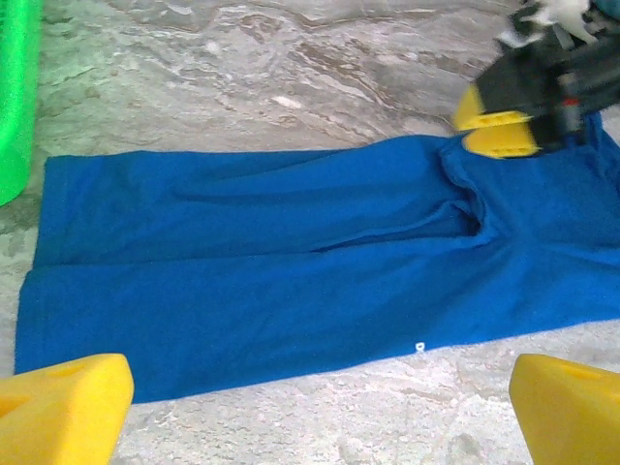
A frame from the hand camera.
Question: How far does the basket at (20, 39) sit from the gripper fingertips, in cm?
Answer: About 33.1 centimetres.

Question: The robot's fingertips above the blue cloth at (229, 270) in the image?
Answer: No.

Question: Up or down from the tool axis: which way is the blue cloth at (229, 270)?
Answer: Down.

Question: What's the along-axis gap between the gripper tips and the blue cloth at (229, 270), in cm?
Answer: About 21.7 centimetres.

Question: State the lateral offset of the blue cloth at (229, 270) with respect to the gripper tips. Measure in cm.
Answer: Left by 7.9 centimetres.

